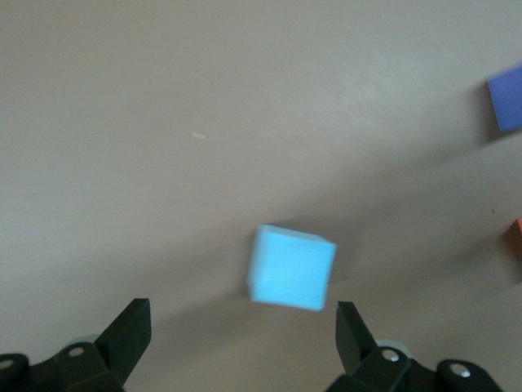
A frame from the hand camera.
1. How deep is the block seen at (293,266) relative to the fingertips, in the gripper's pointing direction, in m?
0.107
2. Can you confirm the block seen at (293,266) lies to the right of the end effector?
Yes
